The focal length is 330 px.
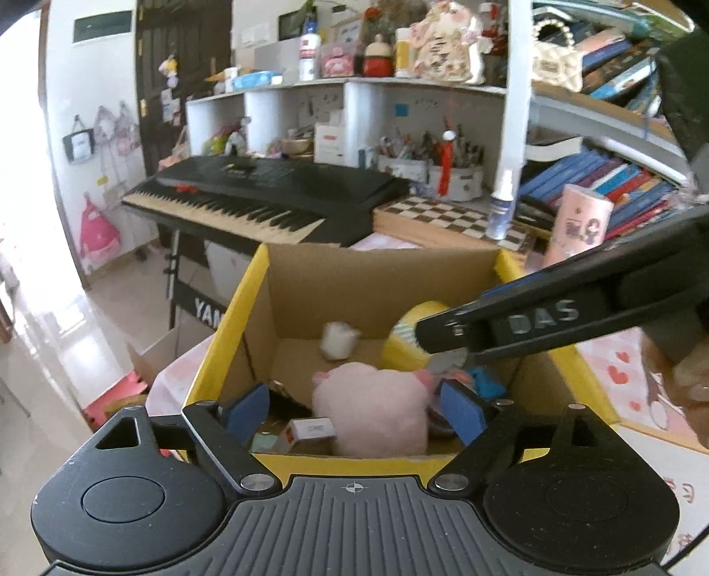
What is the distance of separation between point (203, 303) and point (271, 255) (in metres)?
0.907

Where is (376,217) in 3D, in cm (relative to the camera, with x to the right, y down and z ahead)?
(3.6, -16.4, 60.0)

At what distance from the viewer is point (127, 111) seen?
1.584 m

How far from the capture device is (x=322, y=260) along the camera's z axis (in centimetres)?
30.9

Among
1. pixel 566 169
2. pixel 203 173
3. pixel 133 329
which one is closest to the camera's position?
pixel 566 169

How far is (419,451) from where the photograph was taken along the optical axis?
0.655ft

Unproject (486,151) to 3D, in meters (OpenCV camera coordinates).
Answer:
(0.351, -0.415, 0.776)

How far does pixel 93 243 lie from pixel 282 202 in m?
1.940

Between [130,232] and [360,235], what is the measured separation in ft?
7.277

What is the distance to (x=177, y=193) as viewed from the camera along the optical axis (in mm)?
824

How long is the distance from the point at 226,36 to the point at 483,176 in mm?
1281

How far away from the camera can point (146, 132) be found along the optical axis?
1719 millimetres

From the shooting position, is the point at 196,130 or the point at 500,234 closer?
the point at 500,234

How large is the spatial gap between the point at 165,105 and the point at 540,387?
7.258ft

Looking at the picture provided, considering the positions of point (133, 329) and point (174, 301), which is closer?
point (174, 301)

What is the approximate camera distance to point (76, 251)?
5.471 feet

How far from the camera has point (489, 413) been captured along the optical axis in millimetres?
100

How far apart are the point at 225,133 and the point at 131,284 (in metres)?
1.313

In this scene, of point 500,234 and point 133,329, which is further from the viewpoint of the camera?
point 133,329

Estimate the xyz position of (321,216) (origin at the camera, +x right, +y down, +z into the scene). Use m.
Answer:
(-0.067, -0.171, 0.617)

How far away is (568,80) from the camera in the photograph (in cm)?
39.6

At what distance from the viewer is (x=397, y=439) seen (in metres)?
0.195

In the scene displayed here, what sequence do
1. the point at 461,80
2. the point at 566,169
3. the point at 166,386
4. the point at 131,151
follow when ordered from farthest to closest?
the point at 131,151 → the point at 566,169 → the point at 461,80 → the point at 166,386
